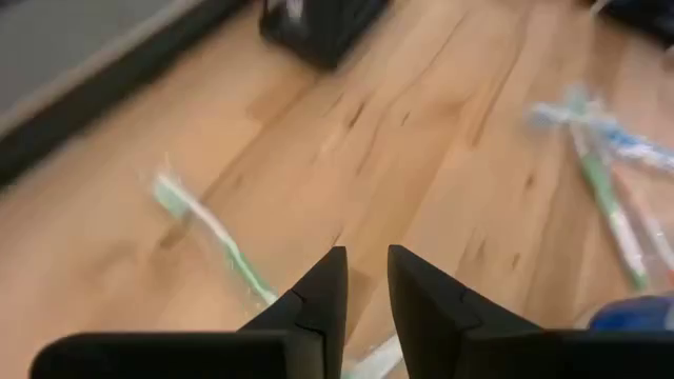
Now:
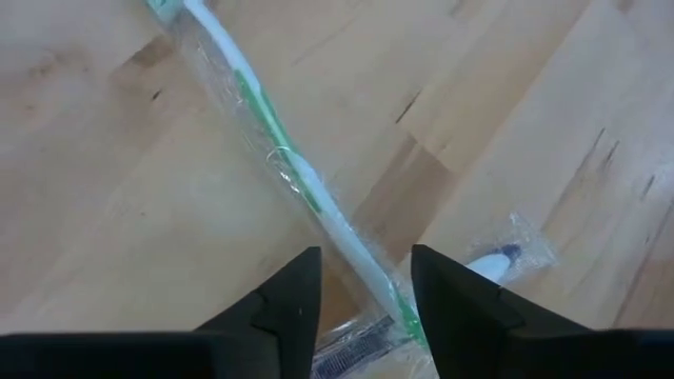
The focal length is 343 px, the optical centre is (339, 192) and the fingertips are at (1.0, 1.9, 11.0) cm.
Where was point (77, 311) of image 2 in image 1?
out of view
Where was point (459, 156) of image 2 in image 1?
[375, 265]
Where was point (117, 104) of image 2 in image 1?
[152, 275]
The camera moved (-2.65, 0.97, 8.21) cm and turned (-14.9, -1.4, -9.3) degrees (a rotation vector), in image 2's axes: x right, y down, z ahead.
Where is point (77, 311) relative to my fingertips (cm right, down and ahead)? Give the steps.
Match in image 1: out of view, so can't triangulate
Depth ~ 10.9 cm
Right of the camera ~ -8.5 cm
Down from the camera ~ 3.8 cm
From the fingertips = (right, down, depth) - fingertips = (-8.5, 3.8, 10.9) - (1.0, 1.9, 11.0) = (-9.5, 1.9, -0.1) cm
Would the fingertips close on that exact spot? no
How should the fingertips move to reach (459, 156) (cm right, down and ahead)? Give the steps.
Match in image 1: (375, 265)
Lens distortion: small
Corrected for the turn = (375, 265) rotated by (14.9, 1.4, 9.3) degrees = (378, 181)
Shift in x = 378 - 459 = -81 px
Pixels from centre = 378 - 339 = 39 px
Depth = (focal length * move right - pixels from centre * move ahead) / shift = (343 * (-2.65) - 39 * 8.21) / (-81) = (-908.95 - 320.19) / (-81) = -1229.14 / (-81) = 15.2 cm
Right of the camera = (x - centre x) * depth / focal length = (459 - 339) * 15.2 / 343 = 5.3 cm
Down from the camera = (y - centre y) * depth / focal length = (156 - 192) * 15.2 / 343 = -1.6 cm
From the fingertips = (right, down, depth) - fingertips = (5.3, -1.6, 15.2) - (1.0, 1.9, 11.0) = (4.3, -3.5, 4.2) cm
Would the fingertips close on that exact spot? no
